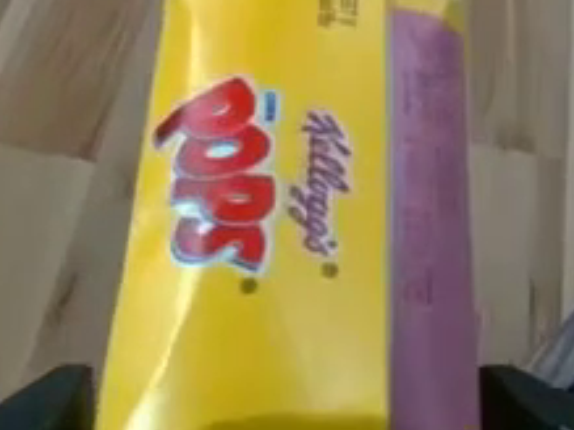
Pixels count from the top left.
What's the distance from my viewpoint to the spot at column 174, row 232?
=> 9.1 cm
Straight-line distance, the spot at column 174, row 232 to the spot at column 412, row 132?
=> 2.9 cm
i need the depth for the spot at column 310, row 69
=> 10.0 cm
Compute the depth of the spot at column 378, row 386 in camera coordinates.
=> 8.3 cm
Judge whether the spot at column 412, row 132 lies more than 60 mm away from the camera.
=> yes
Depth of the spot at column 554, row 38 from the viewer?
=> 27.6 cm
